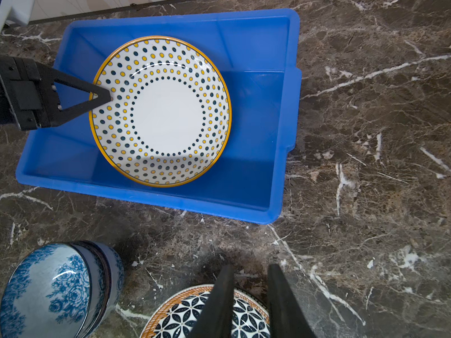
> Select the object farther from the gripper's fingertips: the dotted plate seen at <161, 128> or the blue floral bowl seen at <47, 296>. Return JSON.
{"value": "blue floral bowl"}
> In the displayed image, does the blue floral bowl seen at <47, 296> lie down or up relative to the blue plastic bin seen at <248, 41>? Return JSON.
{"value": "down"}
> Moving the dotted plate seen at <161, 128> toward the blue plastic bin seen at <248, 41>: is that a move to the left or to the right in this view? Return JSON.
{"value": "right"}
